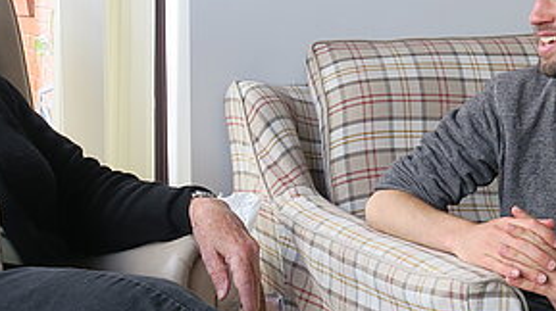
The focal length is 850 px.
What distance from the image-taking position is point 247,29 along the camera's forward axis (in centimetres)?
195

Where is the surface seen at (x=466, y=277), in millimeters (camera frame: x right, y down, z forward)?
(245, 158, 1134)

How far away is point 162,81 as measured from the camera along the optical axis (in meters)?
2.16

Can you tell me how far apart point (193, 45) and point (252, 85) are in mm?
210

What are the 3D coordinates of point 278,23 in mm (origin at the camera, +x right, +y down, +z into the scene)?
(0, -310, 1984)

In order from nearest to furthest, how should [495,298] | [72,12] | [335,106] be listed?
[495,298], [335,106], [72,12]

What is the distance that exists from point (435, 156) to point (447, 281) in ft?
1.16

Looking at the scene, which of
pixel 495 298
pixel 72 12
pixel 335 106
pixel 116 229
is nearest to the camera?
pixel 495 298

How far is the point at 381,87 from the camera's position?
173 cm

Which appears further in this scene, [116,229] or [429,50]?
[429,50]

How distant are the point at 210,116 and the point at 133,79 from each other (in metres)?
0.30

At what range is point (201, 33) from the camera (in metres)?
1.91

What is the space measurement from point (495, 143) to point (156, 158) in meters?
1.03

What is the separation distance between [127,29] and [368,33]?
0.60 m

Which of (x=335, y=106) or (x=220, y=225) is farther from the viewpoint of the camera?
(x=335, y=106)

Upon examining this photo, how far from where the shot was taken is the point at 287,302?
1.64 meters

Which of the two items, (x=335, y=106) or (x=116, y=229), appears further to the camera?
(x=335, y=106)

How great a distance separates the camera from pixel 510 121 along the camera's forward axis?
141cm

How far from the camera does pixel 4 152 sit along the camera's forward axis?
1278 mm

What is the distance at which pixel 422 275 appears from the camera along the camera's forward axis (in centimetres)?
118

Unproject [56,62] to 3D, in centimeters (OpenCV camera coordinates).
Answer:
(-57, -24, 215)

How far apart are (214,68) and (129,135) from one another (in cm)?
35

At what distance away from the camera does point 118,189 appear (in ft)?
4.56
